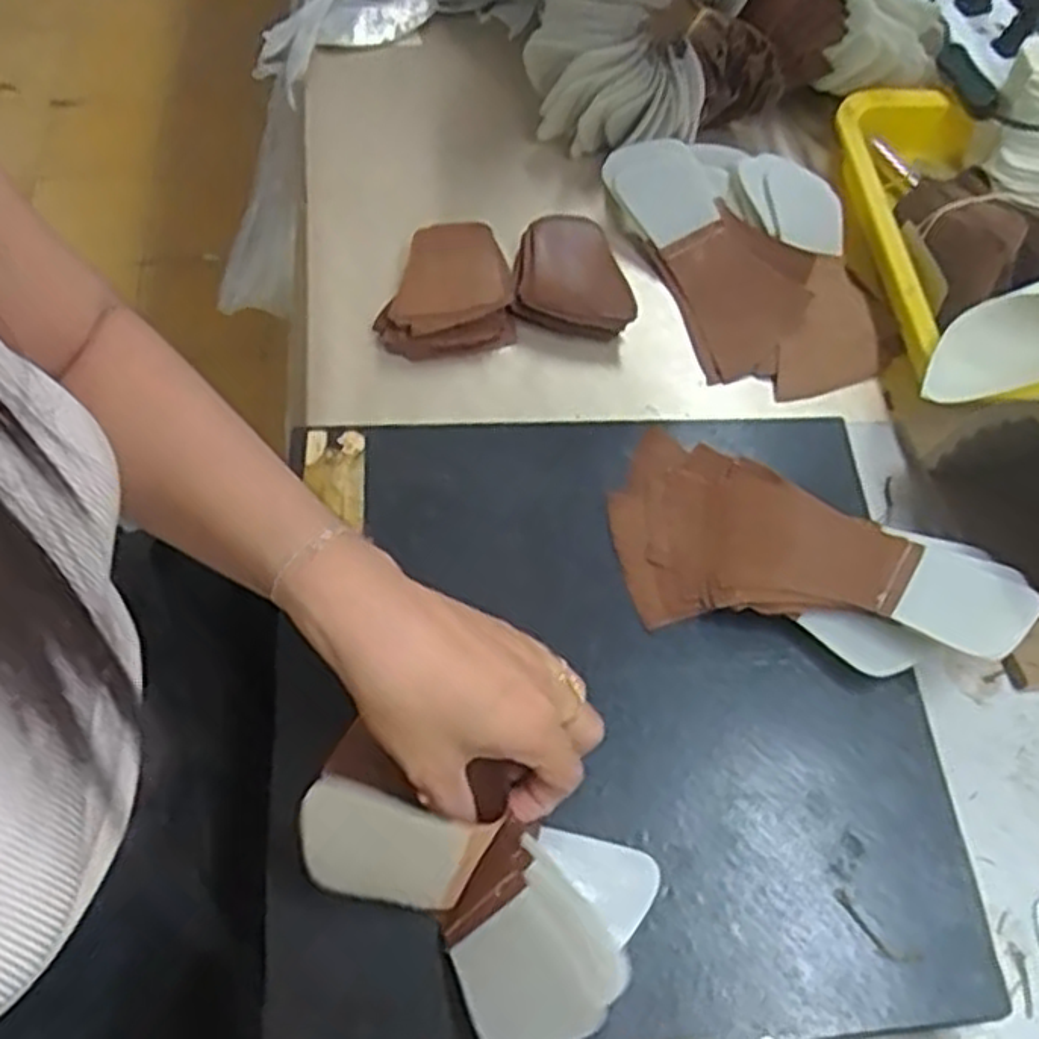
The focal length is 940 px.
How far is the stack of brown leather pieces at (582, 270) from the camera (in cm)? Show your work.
Opposite edges: (512, 304), (637, 304)
Physical size ~ 7.7 cm
Apparent size = 637 - 512 = 125 px
Distance from the camera = focal length * physical size / apparent size = 940 * 7.7 / 125 = 57.9 cm
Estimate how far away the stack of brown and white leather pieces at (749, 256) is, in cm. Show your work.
Opposite edges: (674, 140), (803, 399)
Physical size ~ 18.0 cm
Apparent size = sqrt((803 - 674)**2 + (399 - 140)**2) = 289 px
Distance from the camera = focal length * physical size / apparent size = 940 * 18.0 / 289 = 58.5 cm
